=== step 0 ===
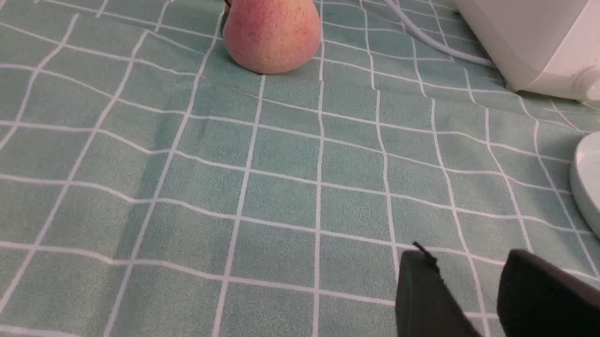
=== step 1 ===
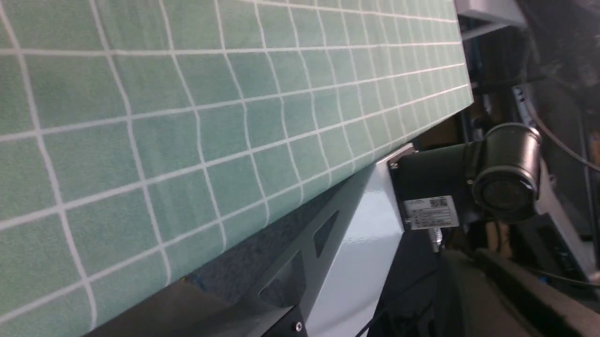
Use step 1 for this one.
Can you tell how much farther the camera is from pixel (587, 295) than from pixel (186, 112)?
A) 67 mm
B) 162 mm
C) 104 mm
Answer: B) 162 mm
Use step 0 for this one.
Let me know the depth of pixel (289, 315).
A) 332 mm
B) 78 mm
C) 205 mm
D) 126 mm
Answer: C) 205 mm
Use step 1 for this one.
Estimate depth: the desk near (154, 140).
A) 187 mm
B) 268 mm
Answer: B) 268 mm
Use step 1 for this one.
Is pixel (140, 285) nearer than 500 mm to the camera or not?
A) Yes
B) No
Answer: A) Yes
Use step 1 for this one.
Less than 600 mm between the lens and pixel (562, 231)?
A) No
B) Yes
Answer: B) Yes
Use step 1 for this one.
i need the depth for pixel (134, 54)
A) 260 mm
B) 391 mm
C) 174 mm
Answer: A) 260 mm
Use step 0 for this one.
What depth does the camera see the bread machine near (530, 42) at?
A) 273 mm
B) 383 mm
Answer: B) 383 mm
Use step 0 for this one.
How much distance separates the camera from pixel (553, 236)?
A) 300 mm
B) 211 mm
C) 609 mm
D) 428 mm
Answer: A) 300 mm
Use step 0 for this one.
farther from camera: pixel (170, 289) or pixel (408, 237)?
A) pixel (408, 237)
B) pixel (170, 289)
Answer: A) pixel (408, 237)
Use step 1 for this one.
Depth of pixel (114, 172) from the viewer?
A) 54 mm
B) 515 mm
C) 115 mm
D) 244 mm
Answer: D) 244 mm
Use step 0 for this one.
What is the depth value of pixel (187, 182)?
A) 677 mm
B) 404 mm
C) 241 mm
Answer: C) 241 mm
